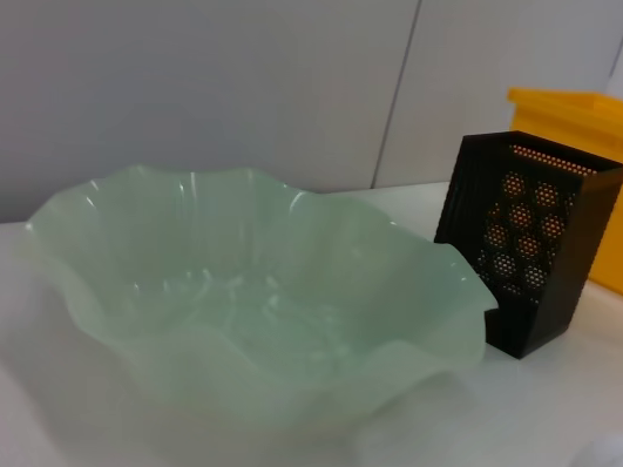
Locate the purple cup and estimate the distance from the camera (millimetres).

This image doesn't seem to have a purple cup in it.

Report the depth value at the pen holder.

about 393 millimeters

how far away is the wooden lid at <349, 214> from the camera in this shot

I can't tell, because I don't see any wooden lid.

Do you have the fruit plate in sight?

yes

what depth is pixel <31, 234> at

about 322 millimeters

